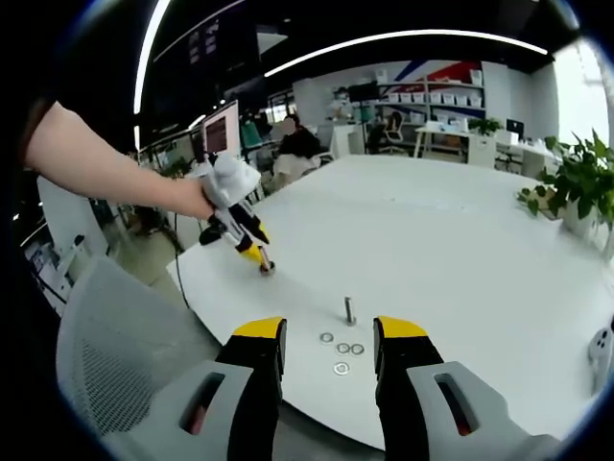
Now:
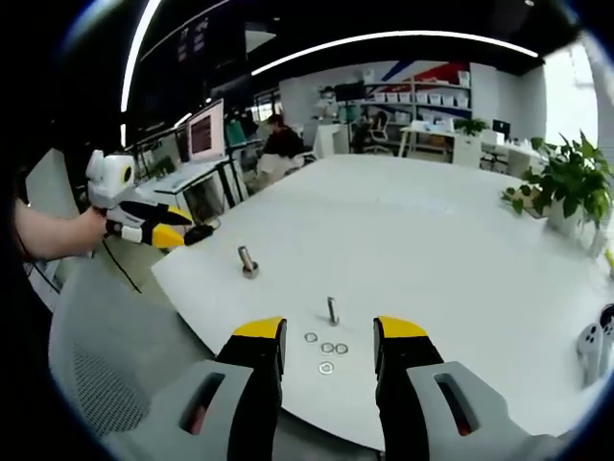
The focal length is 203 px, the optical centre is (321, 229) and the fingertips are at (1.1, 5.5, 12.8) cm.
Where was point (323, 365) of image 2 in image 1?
[338, 365]
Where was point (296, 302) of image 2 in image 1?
[314, 302]
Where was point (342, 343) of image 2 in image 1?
[359, 343]
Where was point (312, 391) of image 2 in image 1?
[326, 391]
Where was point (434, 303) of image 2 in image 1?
[446, 304]
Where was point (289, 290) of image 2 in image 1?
[306, 290]
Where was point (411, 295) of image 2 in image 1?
[425, 295]
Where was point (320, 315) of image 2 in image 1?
[337, 315]
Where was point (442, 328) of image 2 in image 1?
[452, 330]
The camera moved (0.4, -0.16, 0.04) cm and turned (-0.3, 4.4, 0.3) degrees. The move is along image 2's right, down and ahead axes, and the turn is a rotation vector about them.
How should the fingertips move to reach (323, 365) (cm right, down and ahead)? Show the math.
Same point in image 1: (338, 365)
Lens distortion: too large to triangulate
Depth by eye ~ 23.4 cm
Right of the camera ~ 0.2 cm
Down from the camera ~ 18.7 cm
Offset = (right, down, depth) - fingertips = (0.2, 18.7, 23.4) - (1.1, 5.5, 12.8) = (-0.9, 13.2, 10.6) cm
If I closed now, would that point be between the fingertips? no
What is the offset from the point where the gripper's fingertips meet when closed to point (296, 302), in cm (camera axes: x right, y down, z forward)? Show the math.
Same point in image 1: (314, 302)
Lens distortion: small
With the camera's turn undone = (314, 302) rotated by (0.3, -4.4, -0.3) degrees = (299, 301)
Parallax in x = 299 - 296 = 3 px, too small to triangulate
Depth by eye ~ 33.8 cm
Right of the camera ~ -4.3 cm
Down from the camera ~ 12.7 cm
Offset = (right, down, depth) - fingertips = (-4.3, 12.7, 33.8) - (1.1, 5.5, 12.8) = (-5.4, 7.2, 21.0) cm
If I closed now, would that point be between the fingertips? no
